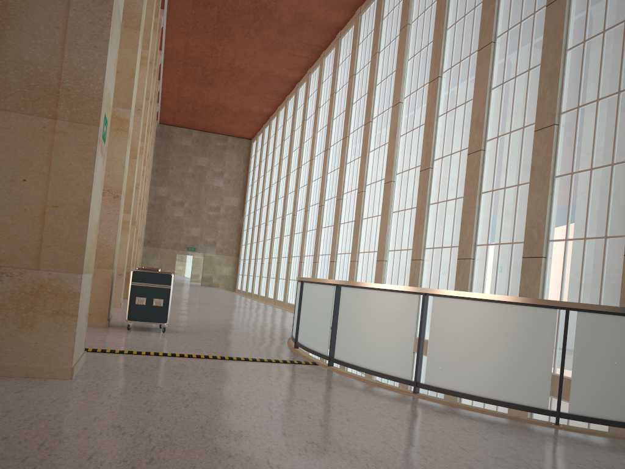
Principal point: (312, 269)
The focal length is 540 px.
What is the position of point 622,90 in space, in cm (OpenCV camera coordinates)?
(706, -408, 1229)

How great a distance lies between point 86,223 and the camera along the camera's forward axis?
7.49m

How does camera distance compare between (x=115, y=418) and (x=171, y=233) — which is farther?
(x=171, y=233)

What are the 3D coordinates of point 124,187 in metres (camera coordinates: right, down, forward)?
(-5.04, -2.22, 14.46)

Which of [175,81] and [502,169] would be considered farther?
[175,81]

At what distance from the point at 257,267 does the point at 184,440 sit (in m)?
46.3

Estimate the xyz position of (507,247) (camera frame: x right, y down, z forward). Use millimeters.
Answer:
(5678, -667, 15727)

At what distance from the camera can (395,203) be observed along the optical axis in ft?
76.7

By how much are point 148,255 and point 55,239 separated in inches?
2125

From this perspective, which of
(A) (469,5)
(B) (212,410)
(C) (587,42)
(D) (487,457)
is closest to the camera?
(D) (487,457)

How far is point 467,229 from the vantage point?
17.6 meters

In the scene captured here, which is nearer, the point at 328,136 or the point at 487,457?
the point at 487,457

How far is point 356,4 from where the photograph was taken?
30.1m

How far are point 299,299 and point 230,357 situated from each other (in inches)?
121

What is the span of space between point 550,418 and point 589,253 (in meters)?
4.17

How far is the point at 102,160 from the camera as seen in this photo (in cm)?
833

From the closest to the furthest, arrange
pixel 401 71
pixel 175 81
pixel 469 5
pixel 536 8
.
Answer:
pixel 536 8
pixel 469 5
pixel 401 71
pixel 175 81

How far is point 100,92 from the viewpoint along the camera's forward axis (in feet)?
24.7

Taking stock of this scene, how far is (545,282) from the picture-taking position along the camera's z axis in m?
14.0

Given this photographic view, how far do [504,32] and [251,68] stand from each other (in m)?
27.3

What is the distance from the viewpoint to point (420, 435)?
6.38m

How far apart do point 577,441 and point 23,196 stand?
7.95 m

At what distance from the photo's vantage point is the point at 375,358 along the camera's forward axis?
9.67 m
